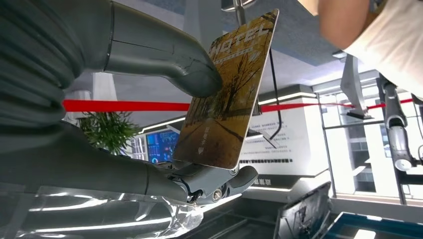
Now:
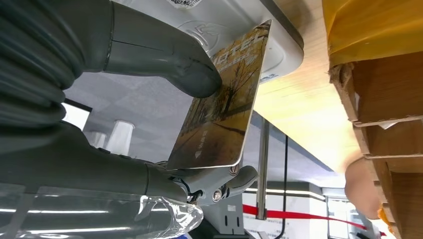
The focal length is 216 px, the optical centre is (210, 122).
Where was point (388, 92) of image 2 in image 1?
out of view
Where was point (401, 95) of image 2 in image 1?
out of view
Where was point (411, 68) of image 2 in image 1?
out of view
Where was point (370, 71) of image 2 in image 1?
out of view
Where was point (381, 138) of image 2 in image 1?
out of view
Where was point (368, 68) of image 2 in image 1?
out of view
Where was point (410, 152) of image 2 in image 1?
out of view
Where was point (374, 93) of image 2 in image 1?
out of view
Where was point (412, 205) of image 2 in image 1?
out of view
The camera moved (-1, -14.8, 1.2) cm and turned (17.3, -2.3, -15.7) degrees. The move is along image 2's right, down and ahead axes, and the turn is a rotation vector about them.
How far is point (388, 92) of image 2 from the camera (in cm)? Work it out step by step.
Same point in image 1: out of view, so can't triangulate
Depth by eye ≈ 10.5 cm
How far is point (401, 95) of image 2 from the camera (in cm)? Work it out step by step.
Same point in image 1: out of view, so can't triangulate
Depth by eye ≈ 10.1 cm
